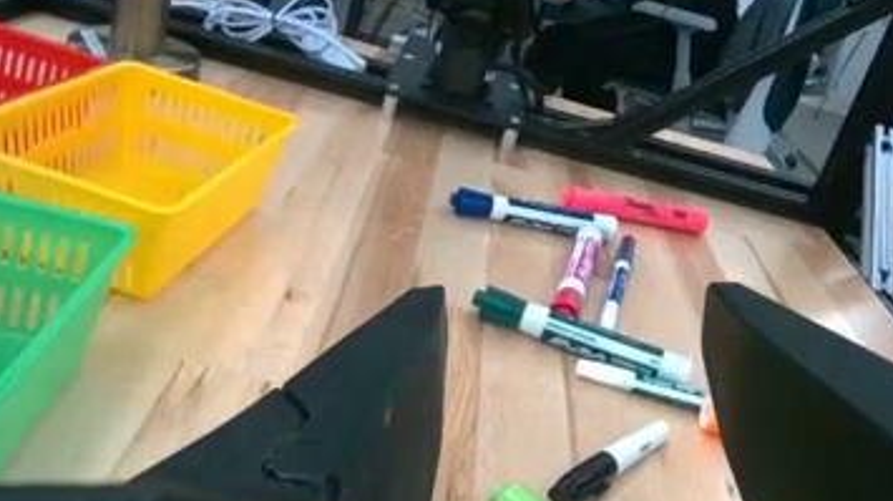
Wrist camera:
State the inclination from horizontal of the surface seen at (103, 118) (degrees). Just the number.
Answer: 82
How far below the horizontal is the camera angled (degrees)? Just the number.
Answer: 28
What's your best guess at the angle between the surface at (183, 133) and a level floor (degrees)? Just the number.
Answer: 80
